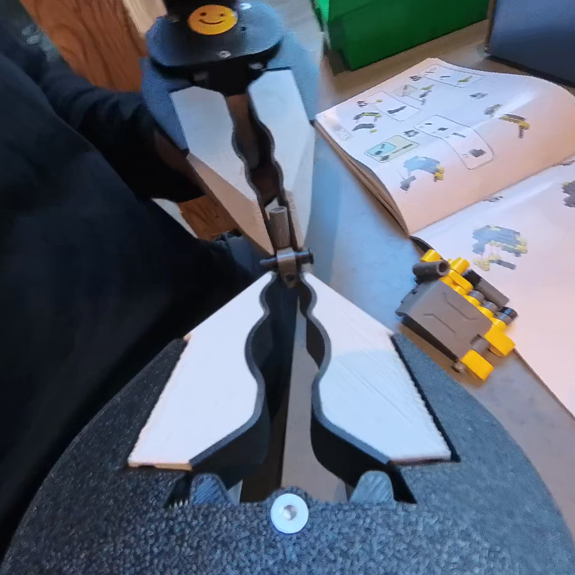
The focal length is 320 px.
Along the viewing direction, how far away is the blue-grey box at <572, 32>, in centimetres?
Depth: 22.7 cm.
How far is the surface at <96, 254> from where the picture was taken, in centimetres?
21.2 cm.
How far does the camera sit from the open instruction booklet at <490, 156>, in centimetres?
About 20.8 cm from the camera.
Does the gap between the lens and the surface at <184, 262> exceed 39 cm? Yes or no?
No.
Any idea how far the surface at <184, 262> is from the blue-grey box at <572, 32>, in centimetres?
Just about 31.9 cm.
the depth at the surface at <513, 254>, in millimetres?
I'd say 171 mm.
